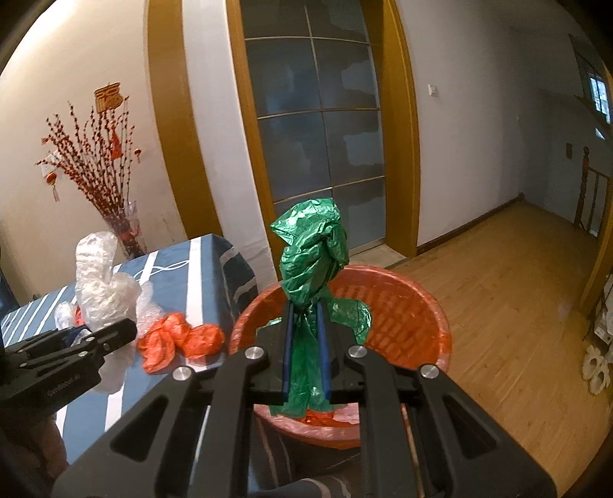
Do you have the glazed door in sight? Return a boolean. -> True
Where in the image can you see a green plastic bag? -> (310, 260)
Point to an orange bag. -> (180, 341)
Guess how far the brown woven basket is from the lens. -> I can't spot any brown woven basket.
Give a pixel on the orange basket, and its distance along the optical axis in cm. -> (418, 307), 30.5 centimetres
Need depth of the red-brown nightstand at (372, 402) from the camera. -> There isn't a red-brown nightstand in this view.
